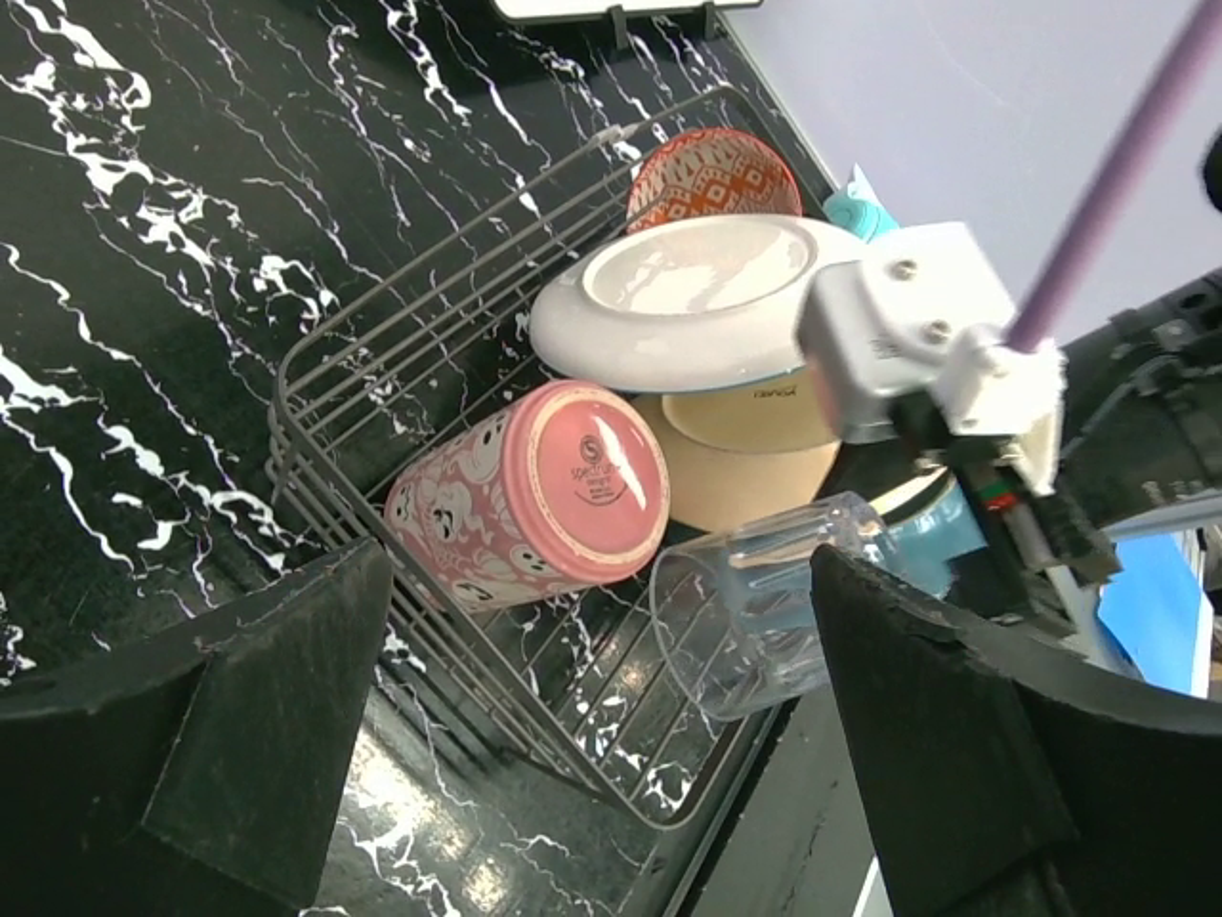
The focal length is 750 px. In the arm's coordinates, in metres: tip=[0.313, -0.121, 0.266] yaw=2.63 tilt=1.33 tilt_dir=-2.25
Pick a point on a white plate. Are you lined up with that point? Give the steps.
White plate: at (673, 304)
Spot straight below the gripper: (288, 682)
Gap right in the image ~ 0.132 m
Gap up in the image ~ 0.194 m
Image right, in the arm's axes = (cos(yaw), sin(yaw)) = (cos(2.63), sin(2.63)) = (-0.872, 0.490)
Image up, in the arm's axes = (-sin(yaw), cos(yaw)) = (-0.490, -0.872)
Move = gap right * image right + gap up * image up = 0.132 * (-0.872, 0.490) + 0.194 * (-0.490, -0.872) = (-0.210, -0.104) m
Goal = tip + move = (0.313, -0.121) + (-0.210, -0.104) = (0.103, -0.225) m
Length of the move = sqrt((-0.210)**2 + (-0.104)**2) = 0.234 m
Lined up (within 0.02 m)? 0.234 >= 0.02, so no
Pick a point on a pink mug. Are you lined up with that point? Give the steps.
Pink mug: at (537, 490)
Spot straight below the gripper: (288, 682)
Gap right in the image ~ 0.046 m
Gap up in the image ~ 0.063 m
Image right, in the arm's axes = (cos(yaw), sin(yaw)) = (cos(2.63), sin(2.63)) = (-0.872, 0.490)
Image up, in the arm's axes = (-sin(yaw), cos(yaw)) = (-0.490, -0.872)
Move = gap right * image right + gap up * image up = 0.046 * (-0.872, 0.490) + 0.063 * (-0.490, -0.872) = (-0.071, -0.032) m
Goal = tip + move = (0.313, -0.121) + (-0.071, -0.032) = (0.242, -0.153) m
Length of the move = sqrt((-0.071)**2 + (-0.032)**2) = 0.078 m
Lined up (within 0.02 m)? 0.078 >= 0.02, so no
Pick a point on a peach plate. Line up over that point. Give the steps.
Peach plate: at (734, 476)
Spot straight below the gripper: (288, 682)
Gap right in the image ~ 0.171 m
Gap up in the image ~ 0.106 m
Image right, in the arm's axes = (cos(yaw), sin(yaw)) = (cos(2.63), sin(2.63)) = (-0.872, 0.490)
Image up, in the arm's axes = (-sin(yaw), cos(yaw)) = (-0.490, -0.872)
Move = gap right * image right + gap up * image up = 0.171 * (-0.872, 0.490) + 0.106 * (-0.490, -0.872) = (-0.201, -0.009) m
Goal = tip + move = (0.313, -0.121) + (-0.201, -0.009) = (0.112, -0.130) m
Length of the move = sqrt((-0.201)**2 + (-0.009)**2) = 0.201 m
Lined up already (within 0.02 m)? 0.201 >= 0.02, so no
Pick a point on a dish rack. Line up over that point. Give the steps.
Dish rack: at (337, 358)
Spot straight below the gripper: (288, 682)
Gap right in the image ~ -0.008 m, ignoring height (the point only appears right of the landing spot because of the viewpoint)
Gap up in the image ~ 0.165 m
Image right, in the arm's axes = (cos(yaw), sin(yaw)) = (cos(2.63), sin(2.63)) = (-0.872, 0.490)
Image up, in the arm's axes = (-sin(yaw), cos(yaw)) = (-0.490, -0.872)
Move = gap right * image right + gap up * image up = -0.008 * (-0.872, 0.490) + 0.165 * (-0.490, -0.872) = (-0.074, -0.148) m
Goal = tip + move = (0.313, -0.121) + (-0.074, -0.148) = (0.239, -0.269) m
Length of the move = sqrt((-0.074)**2 + (-0.148)**2) = 0.165 m
Lined up already (within 0.02 m)? 0.165 >= 0.02, so no
